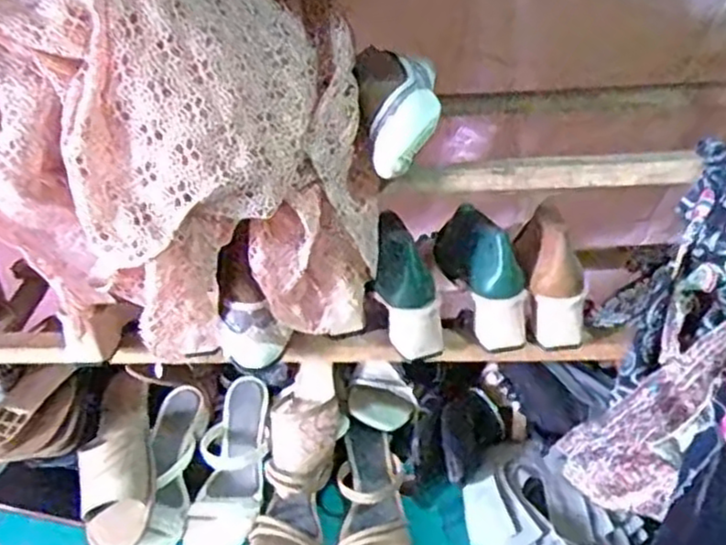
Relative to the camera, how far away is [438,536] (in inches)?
34.44

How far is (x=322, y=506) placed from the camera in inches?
35.51

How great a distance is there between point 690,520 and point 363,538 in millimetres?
385

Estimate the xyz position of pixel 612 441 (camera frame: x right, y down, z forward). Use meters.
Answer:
(0.230, 0.156, 0.680)

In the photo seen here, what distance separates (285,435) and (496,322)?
0.995 feet

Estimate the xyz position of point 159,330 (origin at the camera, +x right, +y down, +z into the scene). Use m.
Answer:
(-0.173, 0.049, 0.609)

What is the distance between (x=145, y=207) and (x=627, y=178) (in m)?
0.430

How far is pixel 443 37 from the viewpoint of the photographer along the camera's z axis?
3.298ft

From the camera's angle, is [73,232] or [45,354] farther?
[45,354]

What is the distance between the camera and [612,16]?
40.81 inches

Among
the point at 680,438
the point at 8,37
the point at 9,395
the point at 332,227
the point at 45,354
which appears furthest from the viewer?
the point at 9,395

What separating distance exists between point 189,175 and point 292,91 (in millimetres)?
119

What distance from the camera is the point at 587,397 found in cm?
85.2

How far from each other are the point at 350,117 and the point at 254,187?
0.129 meters

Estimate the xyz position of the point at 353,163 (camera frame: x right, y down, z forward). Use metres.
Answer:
(-0.009, -0.100, 0.665)

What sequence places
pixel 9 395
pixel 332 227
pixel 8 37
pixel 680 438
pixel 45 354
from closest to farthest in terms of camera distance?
pixel 8 37
pixel 680 438
pixel 332 227
pixel 45 354
pixel 9 395

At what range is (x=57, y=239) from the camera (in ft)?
2.170

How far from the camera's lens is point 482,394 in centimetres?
94.1

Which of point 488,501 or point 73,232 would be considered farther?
point 488,501

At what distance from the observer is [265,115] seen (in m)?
0.592

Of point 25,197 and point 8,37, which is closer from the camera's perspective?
point 8,37

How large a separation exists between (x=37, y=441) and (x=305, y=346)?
0.408 m

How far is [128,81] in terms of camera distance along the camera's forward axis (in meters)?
0.555
